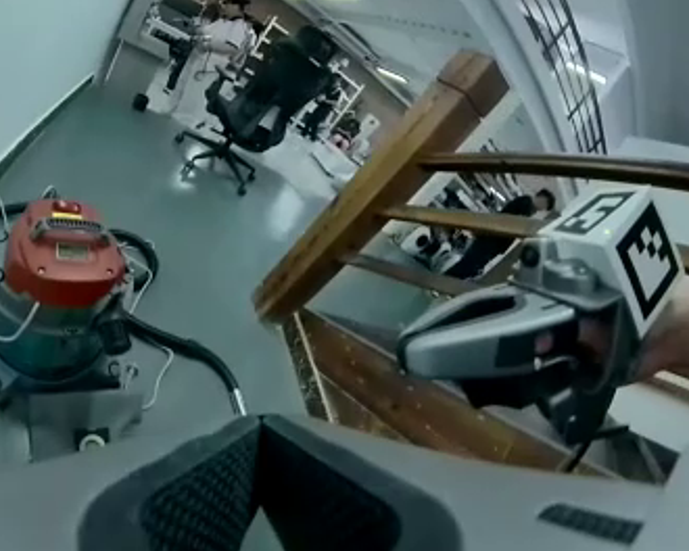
- Need the farther of point (x=107, y=414) and point (x=255, y=334) from the camera.
- point (x=255, y=334)
- I'd like the distance from the camera to point (x=207, y=238). Round it.
- 145 centimetres
- How far does the camera sit from point (x=38, y=435)? Round it.
- 43 centimetres
- Could you estimate how much farther point (x=262, y=382) is from the camera than point (x=126, y=385)? Round it.
- 39 centimetres
